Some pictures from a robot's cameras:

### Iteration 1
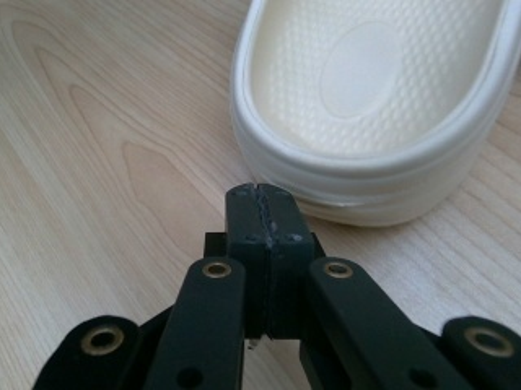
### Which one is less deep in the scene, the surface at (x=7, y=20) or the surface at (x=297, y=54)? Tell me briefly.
Going with the surface at (x=297, y=54).

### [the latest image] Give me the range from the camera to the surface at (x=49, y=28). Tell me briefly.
Maybe 21.7 centimetres.


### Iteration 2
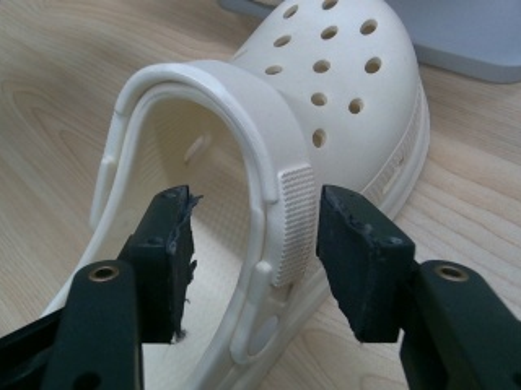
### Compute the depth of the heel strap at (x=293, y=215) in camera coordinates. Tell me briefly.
The camera is 10.7 centimetres from the heel strap at (x=293, y=215).


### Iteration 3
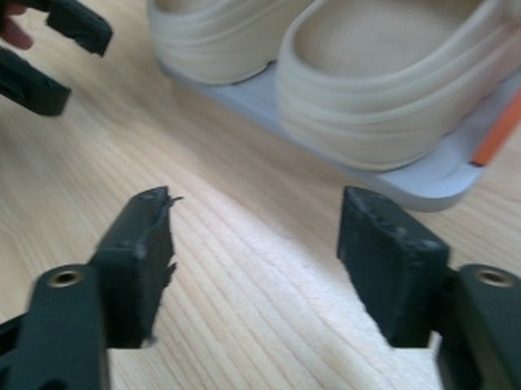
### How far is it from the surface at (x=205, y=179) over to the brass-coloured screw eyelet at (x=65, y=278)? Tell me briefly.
Best guess: 14.9 centimetres.

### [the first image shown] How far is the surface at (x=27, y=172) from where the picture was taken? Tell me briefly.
17.4 centimetres or so.

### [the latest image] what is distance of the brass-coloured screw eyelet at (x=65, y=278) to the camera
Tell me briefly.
It's roughly 6.5 centimetres from the lens.

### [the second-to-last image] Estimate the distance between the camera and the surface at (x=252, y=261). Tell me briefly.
11.1 centimetres or so.

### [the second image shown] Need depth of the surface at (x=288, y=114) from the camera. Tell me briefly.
About 10.9 centimetres from the camera.

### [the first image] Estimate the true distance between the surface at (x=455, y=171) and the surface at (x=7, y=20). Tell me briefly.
roughly 28.6 centimetres

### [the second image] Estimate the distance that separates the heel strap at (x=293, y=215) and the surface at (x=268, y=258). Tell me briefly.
That's roughly 1.6 centimetres.

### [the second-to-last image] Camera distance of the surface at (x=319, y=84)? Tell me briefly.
14.9 centimetres, roughly.

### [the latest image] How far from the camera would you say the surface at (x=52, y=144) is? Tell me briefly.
Approximately 25.1 centimetres.

